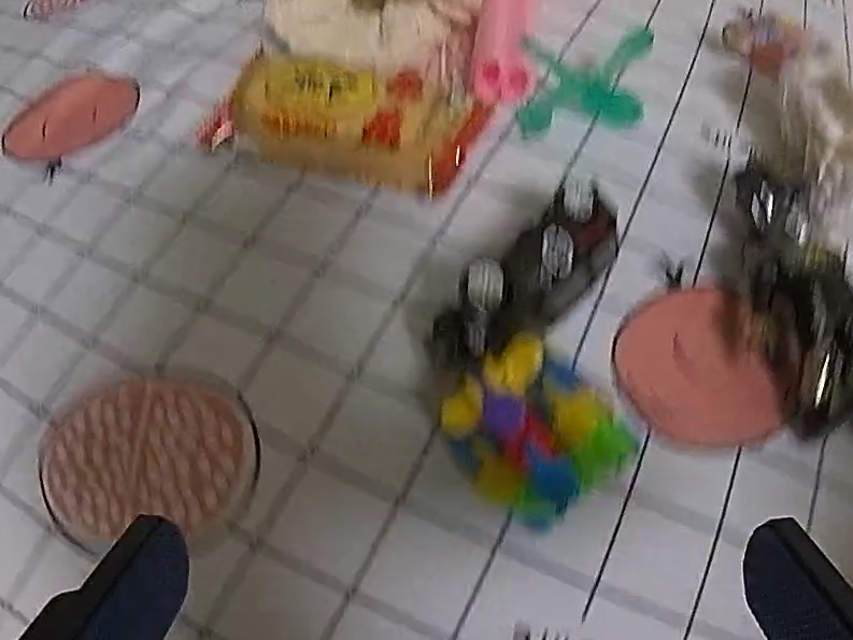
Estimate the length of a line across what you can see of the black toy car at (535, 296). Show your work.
Physical size ≈ 2.4 cm
Opposite edges: (501, 257), (556, 320)
Size in the image = sqrt((556 - 501)^2 + (320 - 257)^2) = 84 px
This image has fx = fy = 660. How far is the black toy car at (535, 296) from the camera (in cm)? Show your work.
Depth = focal length * physical size / size in the image = 660 * 2.4 / 84 = 18.9 cm
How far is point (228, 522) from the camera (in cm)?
17.1
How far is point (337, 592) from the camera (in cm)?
16.3
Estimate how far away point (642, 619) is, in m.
0.162
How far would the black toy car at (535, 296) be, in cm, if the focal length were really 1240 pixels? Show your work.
Depth = focal length * physical size / size in the image = 1240 * 2.4 / 84 = 35.4 cm
